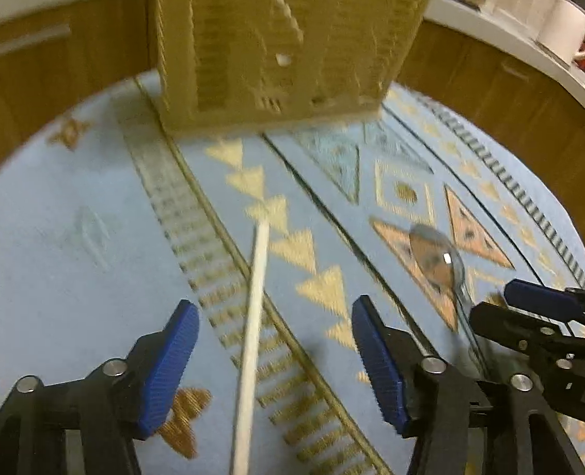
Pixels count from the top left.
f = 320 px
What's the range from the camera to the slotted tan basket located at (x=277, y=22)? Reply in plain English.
Its depth is about 5.7 inches.
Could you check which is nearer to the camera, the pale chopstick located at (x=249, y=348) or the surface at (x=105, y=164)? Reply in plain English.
The pale chopstick located at (x=249, y=348) is nearer the lens.
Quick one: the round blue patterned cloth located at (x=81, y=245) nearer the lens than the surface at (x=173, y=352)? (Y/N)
N
